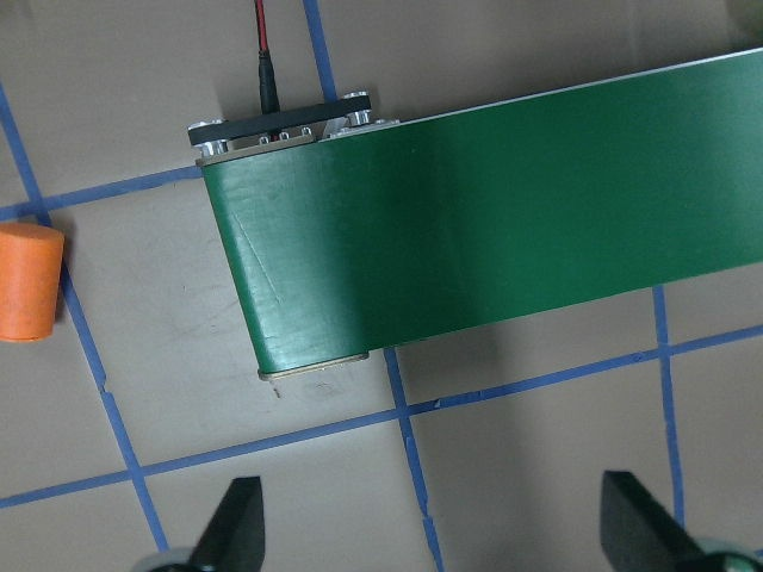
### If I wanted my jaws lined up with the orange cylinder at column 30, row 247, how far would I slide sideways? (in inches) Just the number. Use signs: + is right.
-10.5

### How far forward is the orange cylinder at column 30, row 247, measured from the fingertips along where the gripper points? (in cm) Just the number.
23.9

